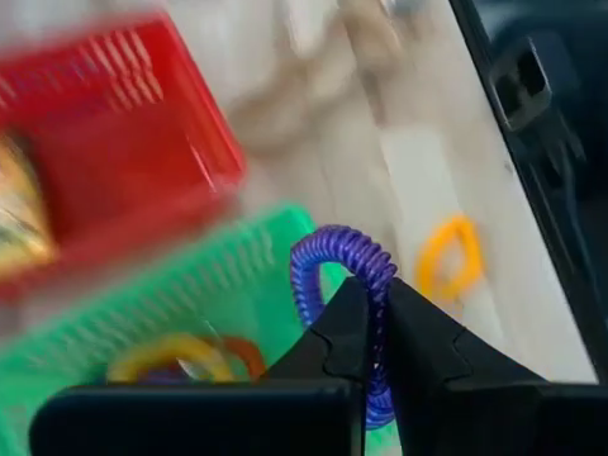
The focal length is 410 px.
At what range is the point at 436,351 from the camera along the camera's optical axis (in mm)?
66

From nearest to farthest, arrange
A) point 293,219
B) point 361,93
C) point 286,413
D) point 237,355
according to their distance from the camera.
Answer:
point 286,413 → point 293,219 → point 237,355 → point 361,93

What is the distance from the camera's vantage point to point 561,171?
25.7 cm

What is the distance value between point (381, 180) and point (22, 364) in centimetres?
21.2

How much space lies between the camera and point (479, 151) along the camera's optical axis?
0.938ft

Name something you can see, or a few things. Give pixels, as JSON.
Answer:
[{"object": "purple coil ring", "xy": [341, 260]}]

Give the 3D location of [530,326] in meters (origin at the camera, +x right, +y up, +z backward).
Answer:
(0.143, -0.062, -0.247)

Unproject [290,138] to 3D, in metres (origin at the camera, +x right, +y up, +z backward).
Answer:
(-0.008, 0.059, -0.275)

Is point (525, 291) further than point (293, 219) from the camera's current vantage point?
Yes

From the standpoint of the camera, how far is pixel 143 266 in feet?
0.785

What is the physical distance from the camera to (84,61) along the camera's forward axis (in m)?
0.230

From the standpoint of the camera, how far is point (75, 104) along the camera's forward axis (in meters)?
0.248

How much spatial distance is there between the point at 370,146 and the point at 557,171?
0.126m

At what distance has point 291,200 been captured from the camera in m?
0.261

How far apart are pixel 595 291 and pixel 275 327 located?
0.212 metres

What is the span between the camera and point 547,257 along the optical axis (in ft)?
0.863

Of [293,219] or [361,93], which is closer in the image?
[293,219]

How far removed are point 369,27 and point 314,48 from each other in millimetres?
48
